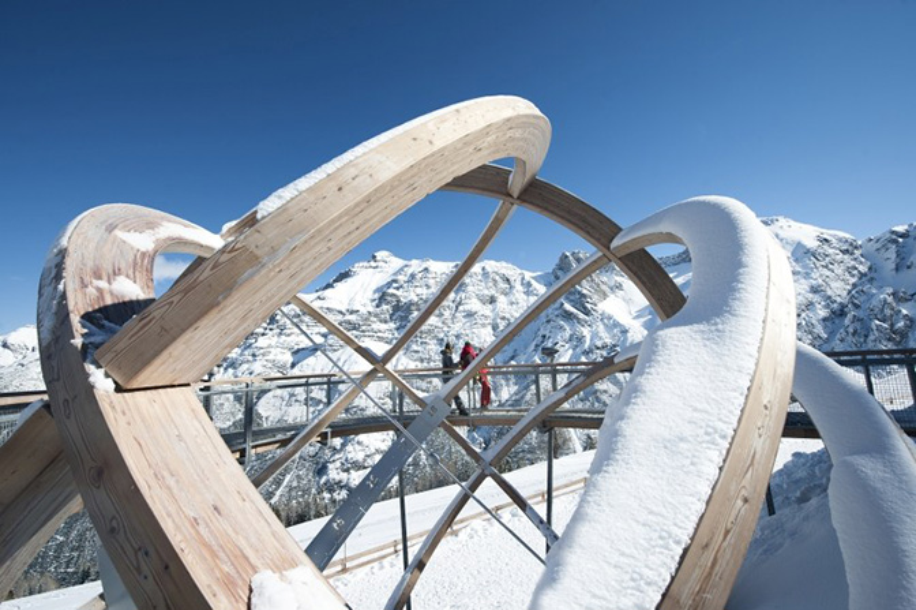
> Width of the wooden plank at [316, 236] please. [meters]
0.335
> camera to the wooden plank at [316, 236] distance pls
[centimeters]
240.3
